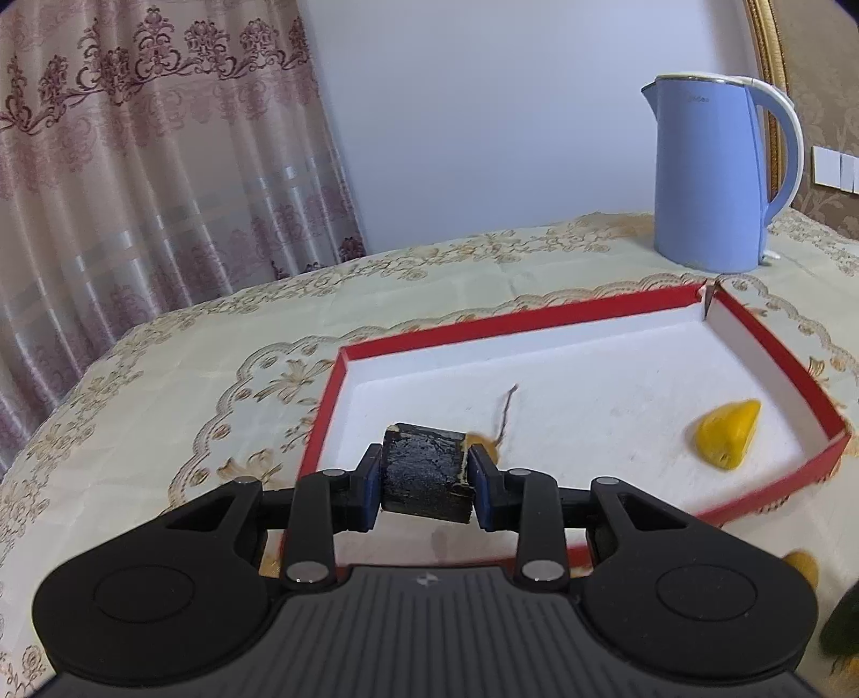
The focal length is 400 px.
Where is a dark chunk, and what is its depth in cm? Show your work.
Location: (424, 481)
Edge pixels: (421, 516), (434, 429)
Size in the image = √((434 - 421)² + (516 - 429)²) = 88 px
Real size ≈ 3.0 cm
Distance from the camera = focal length · real size / size in the image = 400 · 3.0 / 88 = 13.6 cm
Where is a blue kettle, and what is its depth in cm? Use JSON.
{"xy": [714, 211], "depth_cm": 34.2}
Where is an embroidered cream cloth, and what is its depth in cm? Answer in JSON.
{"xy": [210, 393], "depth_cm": 36.6}
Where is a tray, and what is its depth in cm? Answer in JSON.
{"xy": [616, 379], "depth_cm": 26.2}
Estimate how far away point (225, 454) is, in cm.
28.2
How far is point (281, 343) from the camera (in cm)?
42.0
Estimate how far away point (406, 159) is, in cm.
114.1
